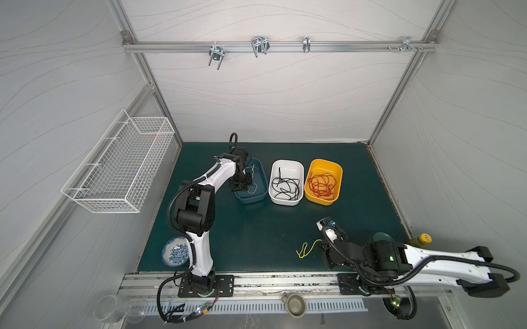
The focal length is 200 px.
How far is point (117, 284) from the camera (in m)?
0.745
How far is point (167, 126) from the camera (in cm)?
77.9
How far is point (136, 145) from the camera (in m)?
0.781
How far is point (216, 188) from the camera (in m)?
0.579
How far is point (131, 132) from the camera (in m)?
0.779
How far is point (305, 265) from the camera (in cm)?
80.0
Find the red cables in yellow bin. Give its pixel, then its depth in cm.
(323, 184), 104.4 cm
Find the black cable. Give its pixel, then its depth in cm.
(289, 188), 102.9 cm
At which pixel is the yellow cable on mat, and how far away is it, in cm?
(308, 243), 69.9 cm
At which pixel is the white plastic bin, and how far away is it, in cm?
(287, 177), 106.4 cm
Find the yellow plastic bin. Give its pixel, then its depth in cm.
(322, 184), 104.5 cm
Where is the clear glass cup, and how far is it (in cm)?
(134, 311), 68.0 cm
